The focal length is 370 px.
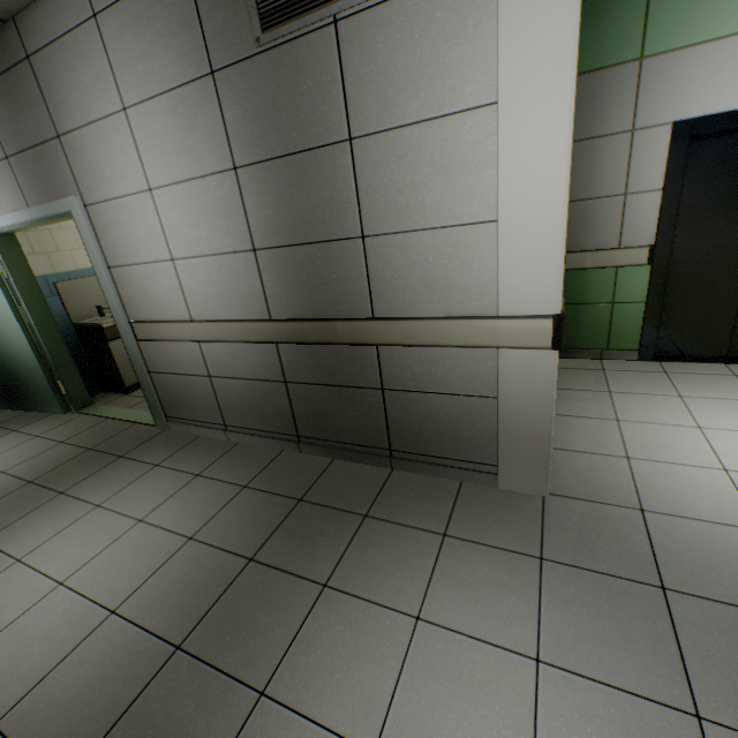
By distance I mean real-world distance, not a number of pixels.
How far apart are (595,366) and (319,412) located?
293 cm

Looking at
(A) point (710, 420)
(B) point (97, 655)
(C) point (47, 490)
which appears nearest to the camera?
(B) point (97, 655)

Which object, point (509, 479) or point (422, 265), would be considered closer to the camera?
point (422, 265)

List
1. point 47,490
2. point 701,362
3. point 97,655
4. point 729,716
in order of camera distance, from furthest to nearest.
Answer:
point 701,362, point 47,490, point 97,655, point 729,716

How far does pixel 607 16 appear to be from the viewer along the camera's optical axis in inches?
117

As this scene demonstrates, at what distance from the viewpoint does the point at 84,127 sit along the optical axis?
2668mm

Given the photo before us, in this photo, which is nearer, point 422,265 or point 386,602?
point 386,602

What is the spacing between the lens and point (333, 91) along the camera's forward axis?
6.18 ft

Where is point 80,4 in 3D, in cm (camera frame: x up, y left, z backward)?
(226, 179, -229)

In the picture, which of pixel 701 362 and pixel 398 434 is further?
pixel 701 362

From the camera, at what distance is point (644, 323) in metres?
3.65

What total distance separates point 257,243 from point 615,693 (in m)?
2.82

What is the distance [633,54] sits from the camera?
118 inches

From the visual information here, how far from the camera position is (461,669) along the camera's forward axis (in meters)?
1.48

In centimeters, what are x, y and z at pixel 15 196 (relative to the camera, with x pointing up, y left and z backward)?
(155, 319, -333)

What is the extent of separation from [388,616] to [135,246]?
313cm

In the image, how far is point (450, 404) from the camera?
91.3 inches

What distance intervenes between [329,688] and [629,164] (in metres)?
4.33

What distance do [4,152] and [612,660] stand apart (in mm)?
5332

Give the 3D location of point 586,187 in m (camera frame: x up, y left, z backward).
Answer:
(1.70, -2.03, -3.45)

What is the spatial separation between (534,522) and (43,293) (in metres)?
5.30

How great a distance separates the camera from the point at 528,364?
6.55 feet

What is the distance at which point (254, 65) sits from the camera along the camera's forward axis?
6.55 ft
